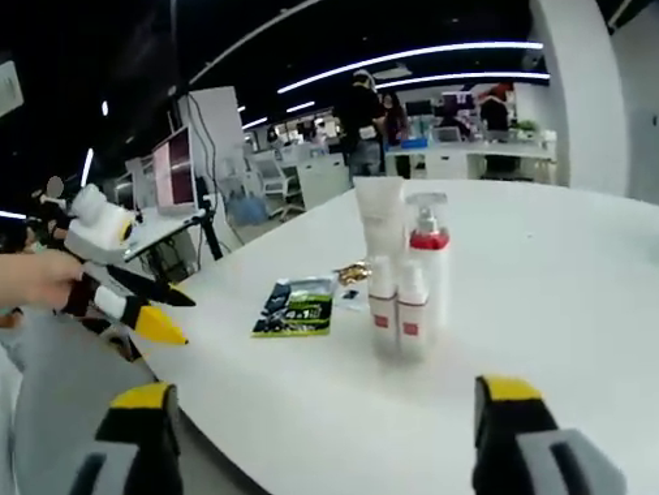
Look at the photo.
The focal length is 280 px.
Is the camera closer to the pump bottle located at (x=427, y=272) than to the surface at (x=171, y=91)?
Yep
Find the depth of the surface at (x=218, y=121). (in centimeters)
410.5
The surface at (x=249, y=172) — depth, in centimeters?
370.5
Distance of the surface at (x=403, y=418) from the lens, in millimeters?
208
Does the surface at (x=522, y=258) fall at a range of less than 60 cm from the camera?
Yep
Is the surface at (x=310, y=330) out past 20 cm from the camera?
Yep
